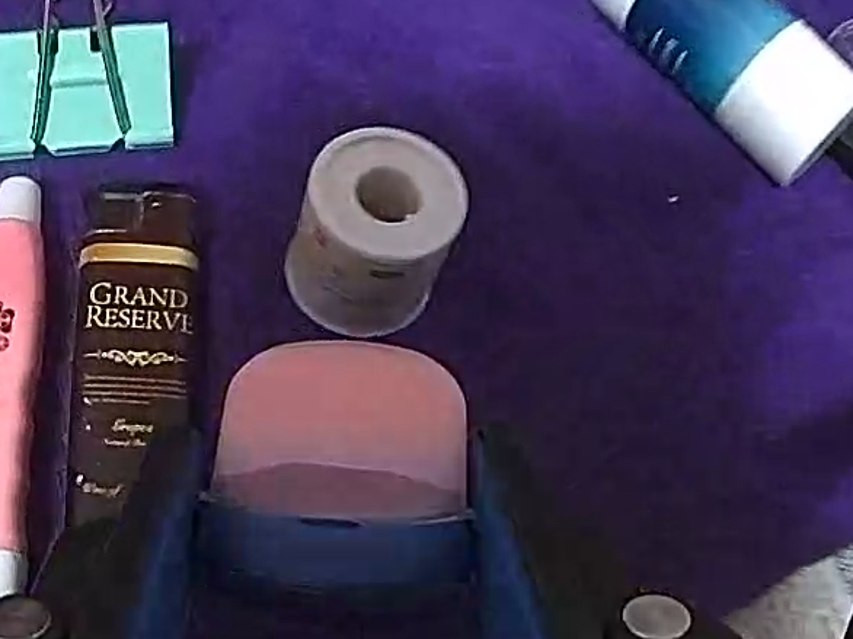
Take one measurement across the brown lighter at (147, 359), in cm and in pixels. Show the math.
Real size ≈ 2.2 cm
Edges: (72, 356), (195, 361)
Size in the image = √((195 − 72)² + (361 − 356)²) = 123 px
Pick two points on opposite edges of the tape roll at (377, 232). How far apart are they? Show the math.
Real size ≈ 2.7 cm
Edges: (300, 209), (447, 258)
Size in the image = √((447 − 300)² + (258 − 209)²) = 155 px
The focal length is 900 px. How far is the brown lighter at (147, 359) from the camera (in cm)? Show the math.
Distance = focal length × real size ÷ size in the image = 900 × 2.2 ÷ 123 = 16.1 cm
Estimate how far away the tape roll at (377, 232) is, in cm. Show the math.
Distance = focal length × real size ÷ size in the image = 900 × 2.7 ÷ 155 = 15.7 cm
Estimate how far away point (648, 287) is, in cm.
19.3
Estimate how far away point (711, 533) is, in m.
0.16
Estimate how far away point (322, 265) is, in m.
0.16
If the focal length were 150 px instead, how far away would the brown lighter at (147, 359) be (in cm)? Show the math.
Distance = focal length × real size ÷ size in the image = 150 × 2.2 ÷ 123 = 2.7 cm
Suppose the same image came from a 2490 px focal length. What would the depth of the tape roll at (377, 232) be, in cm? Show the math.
Distance = focal length × real size ÷ size in the image = 2490 × 2.7 ÷ 155 = 43.4 cm
